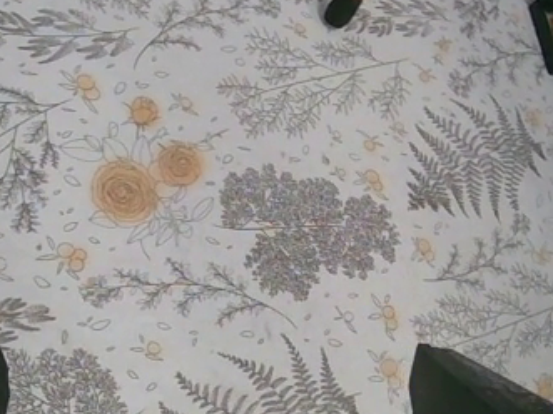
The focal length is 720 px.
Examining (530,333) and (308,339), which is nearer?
(308,339)

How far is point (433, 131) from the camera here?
0.549m

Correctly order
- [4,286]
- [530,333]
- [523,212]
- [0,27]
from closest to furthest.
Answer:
[4,286] < [0,27] < [530,333] < [523,212]

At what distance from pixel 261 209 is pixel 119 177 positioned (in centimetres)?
9.2

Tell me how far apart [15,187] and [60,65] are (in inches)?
3.32

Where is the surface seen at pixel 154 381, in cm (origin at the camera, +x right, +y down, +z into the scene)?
(-6.7, 9.5, 37.9)

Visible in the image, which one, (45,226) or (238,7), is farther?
(238,7)

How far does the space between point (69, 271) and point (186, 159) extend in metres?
0.104

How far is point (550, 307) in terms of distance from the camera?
54.0cm

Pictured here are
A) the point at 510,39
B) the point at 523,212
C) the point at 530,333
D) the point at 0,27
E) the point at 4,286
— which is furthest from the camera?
the point at 510,39

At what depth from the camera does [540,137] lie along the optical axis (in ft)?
1.983

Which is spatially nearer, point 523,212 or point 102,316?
point 102,316

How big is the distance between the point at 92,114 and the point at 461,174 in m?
0.276

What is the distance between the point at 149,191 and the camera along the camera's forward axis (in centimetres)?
42.0

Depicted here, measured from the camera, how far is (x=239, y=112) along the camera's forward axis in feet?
1.552

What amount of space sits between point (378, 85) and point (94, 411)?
313mm

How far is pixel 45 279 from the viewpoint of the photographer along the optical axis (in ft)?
1.222

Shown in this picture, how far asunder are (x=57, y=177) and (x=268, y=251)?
13.4 cm

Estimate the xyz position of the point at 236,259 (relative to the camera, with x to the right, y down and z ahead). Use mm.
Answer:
(-25, 32, 431)

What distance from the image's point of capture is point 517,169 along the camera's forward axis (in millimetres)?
577

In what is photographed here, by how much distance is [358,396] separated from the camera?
43.6 cm

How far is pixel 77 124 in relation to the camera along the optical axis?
415mm

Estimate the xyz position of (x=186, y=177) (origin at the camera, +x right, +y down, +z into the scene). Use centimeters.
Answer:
(-5.6, -1.7, 43.6)
